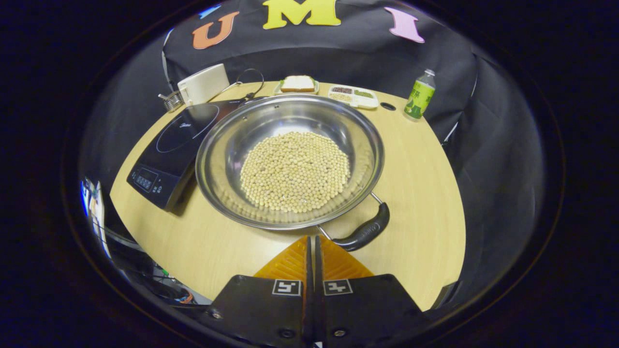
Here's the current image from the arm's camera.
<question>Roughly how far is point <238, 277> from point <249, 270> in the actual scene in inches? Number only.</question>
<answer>5.6</answer>
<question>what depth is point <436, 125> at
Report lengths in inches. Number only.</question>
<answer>24.8</answer>
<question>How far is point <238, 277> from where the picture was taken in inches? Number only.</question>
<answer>2.5</answer>
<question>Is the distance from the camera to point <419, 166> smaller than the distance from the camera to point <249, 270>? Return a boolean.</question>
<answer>False</answer>
